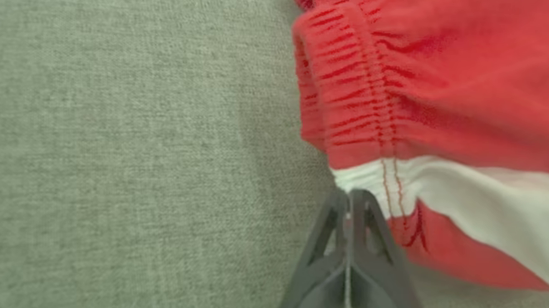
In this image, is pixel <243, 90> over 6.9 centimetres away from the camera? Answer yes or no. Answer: yes
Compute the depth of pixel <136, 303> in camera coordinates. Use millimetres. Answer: 109 millimetres
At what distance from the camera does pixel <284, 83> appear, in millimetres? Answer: 165 millimetres
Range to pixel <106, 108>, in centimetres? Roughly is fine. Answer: 14 centimetres
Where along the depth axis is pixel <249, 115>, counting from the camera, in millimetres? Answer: 151 millimetres
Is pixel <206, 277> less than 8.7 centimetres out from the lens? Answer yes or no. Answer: no
